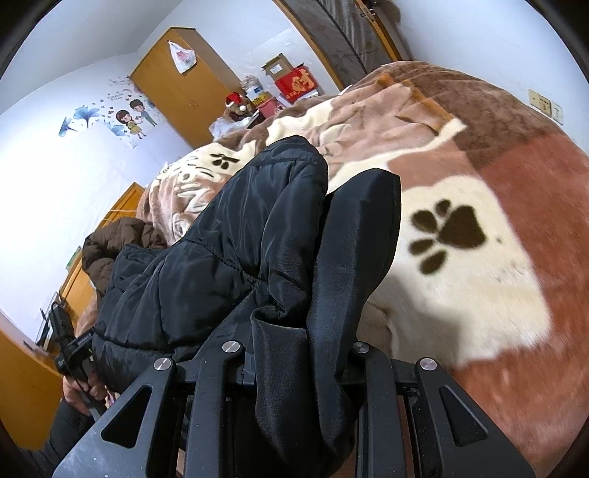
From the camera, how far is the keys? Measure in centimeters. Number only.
No keys in this image.
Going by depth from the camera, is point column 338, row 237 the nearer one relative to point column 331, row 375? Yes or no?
No.
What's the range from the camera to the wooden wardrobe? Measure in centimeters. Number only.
176.1
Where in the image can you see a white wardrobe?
White wardrobe not found.
